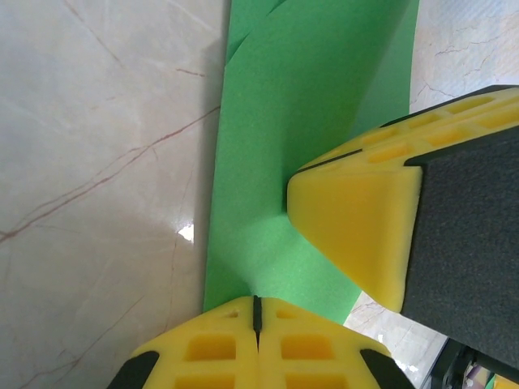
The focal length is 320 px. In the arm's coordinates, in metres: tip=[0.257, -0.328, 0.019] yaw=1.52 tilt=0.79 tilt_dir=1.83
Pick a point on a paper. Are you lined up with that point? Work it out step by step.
Paper: pixel (284, 121)
Spot straight below the gripper: (251, 312)
Offset right in the picture ≈ 0.010 m
Offset up in the picture ≈ 0.055 m
Picture right, in the arm's axes = (cos(yaw), sin(yaw)) = (cos(1.52), sin(1.52)) = (0.051, 0.999)
Picture up, in the arm's axes = (-sin(yaw), cos(yaw)) = (-0.999, 0.051)
Move = offset right × picture right + offset up × picture up = 0.010 × (0.051, 0.999) + 0.055 × (-0.999, 0.051) = (-0.054, 0.013) m
New position = tip + move = (0.257, -0.328) + (-0.054, 0.013) = (0.203, -0.315) m
Length of the move = √((-0.054)² + 0.013²) = 0.056 m
Lined up (within 0.02 m)? 0.056 ≥ 0.02, so no
